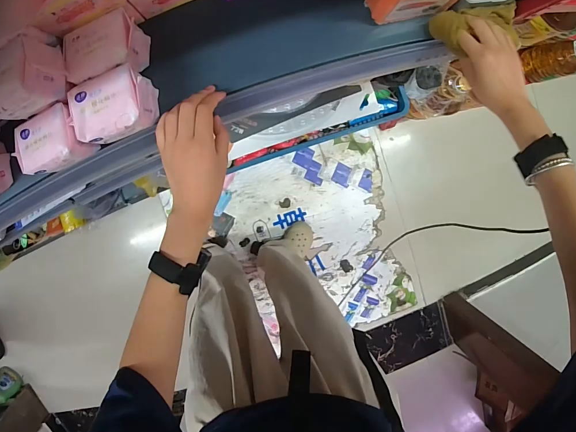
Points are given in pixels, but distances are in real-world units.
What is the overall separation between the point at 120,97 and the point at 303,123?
46.0 cm

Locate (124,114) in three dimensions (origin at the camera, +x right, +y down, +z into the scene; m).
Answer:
(-0.163, -0.097, 0.312)

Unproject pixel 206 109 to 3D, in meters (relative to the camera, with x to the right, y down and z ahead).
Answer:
(-0.086, -0.108, 0.348)

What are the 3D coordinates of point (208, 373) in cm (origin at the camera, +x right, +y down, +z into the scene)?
(-14.7, 27.6, 57.4)

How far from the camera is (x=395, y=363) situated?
1.399 meters

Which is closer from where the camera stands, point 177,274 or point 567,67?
point 177,274

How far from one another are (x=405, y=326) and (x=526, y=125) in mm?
1206

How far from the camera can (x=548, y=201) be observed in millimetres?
288

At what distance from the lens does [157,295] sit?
1.122 ft

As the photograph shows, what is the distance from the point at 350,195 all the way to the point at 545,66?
0.877 metres

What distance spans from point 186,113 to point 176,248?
0.143m

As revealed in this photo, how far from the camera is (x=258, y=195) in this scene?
124.8 cm

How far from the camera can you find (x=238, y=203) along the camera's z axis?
1.254 metres

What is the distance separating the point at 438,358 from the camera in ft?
4.530

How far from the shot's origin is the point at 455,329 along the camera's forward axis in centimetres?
131.9

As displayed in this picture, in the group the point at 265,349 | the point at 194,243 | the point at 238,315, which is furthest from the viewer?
the point at 238,315

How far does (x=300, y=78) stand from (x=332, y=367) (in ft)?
1.505

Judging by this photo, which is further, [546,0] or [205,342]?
[205,342]

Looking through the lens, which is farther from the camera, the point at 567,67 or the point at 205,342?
the point at 567,67

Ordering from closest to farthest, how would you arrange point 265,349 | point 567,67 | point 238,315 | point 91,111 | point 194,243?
point 91,111, point 194,243, point 265,349, point 238,315, point 567,67

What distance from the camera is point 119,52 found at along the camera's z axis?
304 mm

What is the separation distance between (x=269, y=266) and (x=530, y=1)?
0.950 m

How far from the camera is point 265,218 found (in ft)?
4.134
